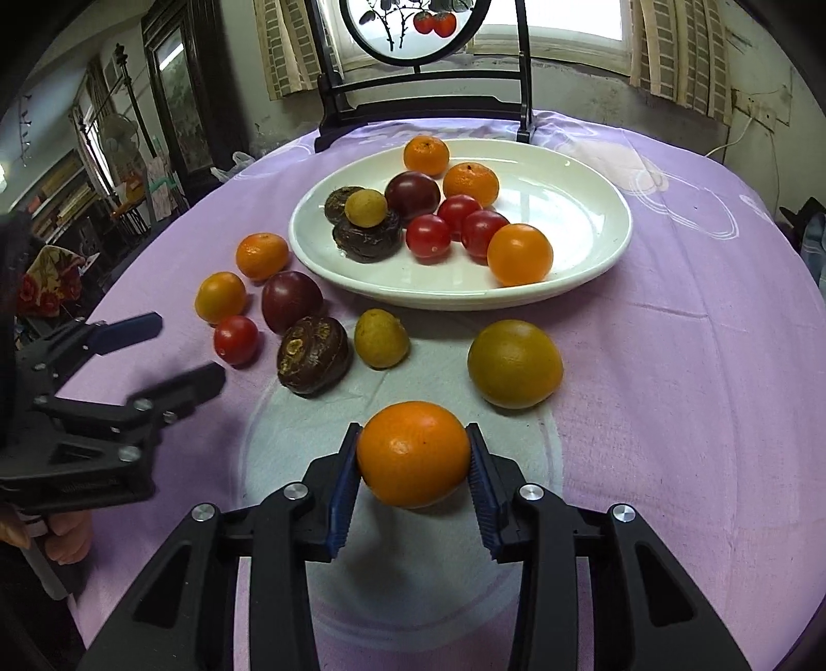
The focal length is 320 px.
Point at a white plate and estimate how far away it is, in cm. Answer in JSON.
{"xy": [552, 192], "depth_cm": 23.7}
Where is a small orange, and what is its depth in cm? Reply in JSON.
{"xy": [426, 152], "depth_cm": 25.7}
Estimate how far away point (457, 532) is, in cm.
10.9
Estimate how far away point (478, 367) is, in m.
0.128
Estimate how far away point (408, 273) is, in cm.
19.3
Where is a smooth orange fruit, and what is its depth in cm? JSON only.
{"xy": [414, 446], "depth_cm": 9.3}
